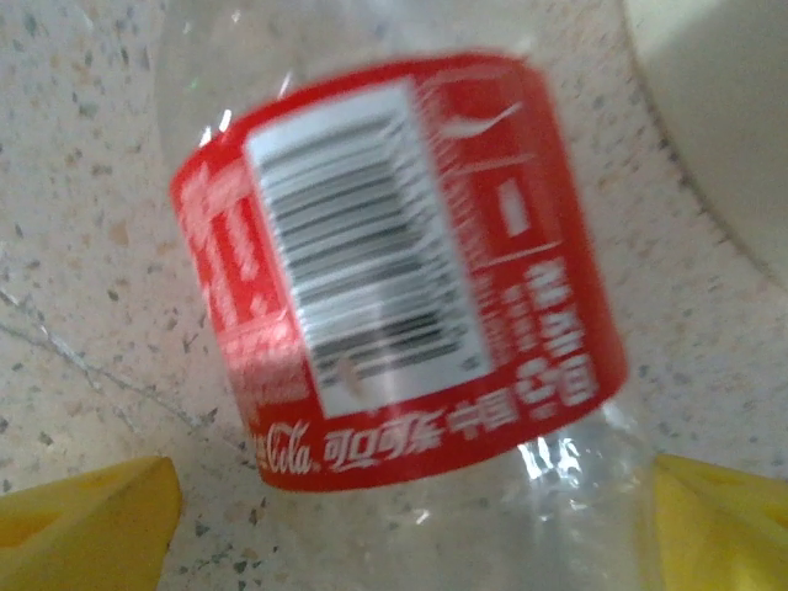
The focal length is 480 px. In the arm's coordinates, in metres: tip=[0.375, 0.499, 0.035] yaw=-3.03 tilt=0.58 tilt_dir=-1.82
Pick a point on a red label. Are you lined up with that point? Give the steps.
Red label: pixel (384, 228)
Going straight down, the gripper lands at: (383, 456)
Error right in the image ≈ -0.012 m
Error up in the image ≈ 0.039 m
Image right, in the arm's axes = (cos(yaw), sin(yaw)) = (cos(-3.03), sin(-3.03)) = (-0.994, -0.111)
Image up, in the arm's axes = (-sin(yaw), cos(yaw)) = (0.111, -0.994)
Move = error right × image right + error up × image up = -0.012 × (-0.994, -0.111) + 0.039 × (0.111, -0.994) = (0.016, -0.037) m
Goal = tip + move = (0.375, 0.499) + (0.016, -0.037) = (0.391, 0.462) m
Length of the move = √(0.016² + (-0.037)²) = 0.040 m
Lined up (within 0.02 m)? 0.040 ≥ 0.02, so no
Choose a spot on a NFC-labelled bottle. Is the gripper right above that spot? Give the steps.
NFC-labelled bottle: pixel (376, 200)
Going straight down, the gripper lands at: (383, 456)
Error right in the image ≈ -0.012 m
Error up in the image ≈ 0.042 m
Image right, in the arm's axes = (cos(yaw), sin(yaw)) = (cos(-3.03), sin(-3.03)) = (-0.994, -0.111)
Image up, in the arm's axes = (-sin(yaw), cos(yaw)) = (0.111, -0.994)
Move = error right × image right + error up × image up = -0.012 × (-0.994, -0.111) + 0.042 × (0.111, -0.994) = (0.017, -0.040) m
Goal = tip + move = (0.375, 0.499) + (0.017, -0.040) = (0.392, 0.459) m
Length of the move = √(0.017² + (-0.040)²) = 0.043 m
Lined up (within 0.02 m)? 0.043 ≥ 0.02, so no
